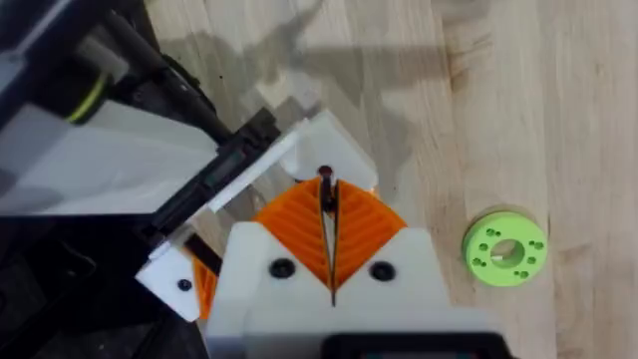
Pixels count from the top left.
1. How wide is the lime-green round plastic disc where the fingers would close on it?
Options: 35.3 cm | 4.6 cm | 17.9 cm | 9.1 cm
9.1 cm
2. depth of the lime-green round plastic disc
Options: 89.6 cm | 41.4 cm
41.4 cm
